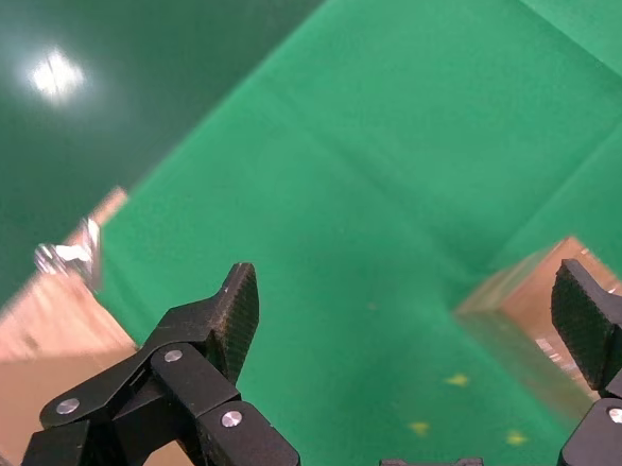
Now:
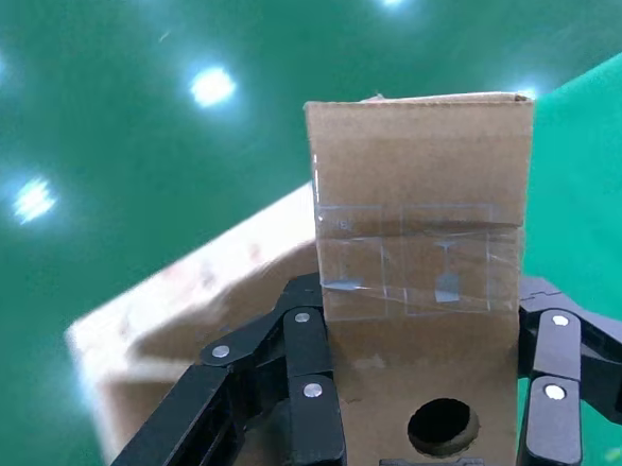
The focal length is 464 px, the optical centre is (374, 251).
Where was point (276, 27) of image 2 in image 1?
out of view
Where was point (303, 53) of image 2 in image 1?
out of view
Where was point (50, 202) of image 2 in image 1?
out of view
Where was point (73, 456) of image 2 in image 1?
out of view
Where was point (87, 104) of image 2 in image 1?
out of view
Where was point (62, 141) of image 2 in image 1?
out of view
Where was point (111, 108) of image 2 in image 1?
out of view
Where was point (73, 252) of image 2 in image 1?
out of view
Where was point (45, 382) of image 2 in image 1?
out of view
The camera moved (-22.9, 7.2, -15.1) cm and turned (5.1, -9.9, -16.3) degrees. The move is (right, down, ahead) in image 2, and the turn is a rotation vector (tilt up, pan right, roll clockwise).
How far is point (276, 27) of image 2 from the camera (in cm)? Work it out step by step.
In image 1: out of view, so can't triangulate
Depth by eye ~ 71.5 cm
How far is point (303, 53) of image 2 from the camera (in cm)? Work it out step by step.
In image 1: out of view, so can't triangulate
Depth by eye ~ 71.4 cm
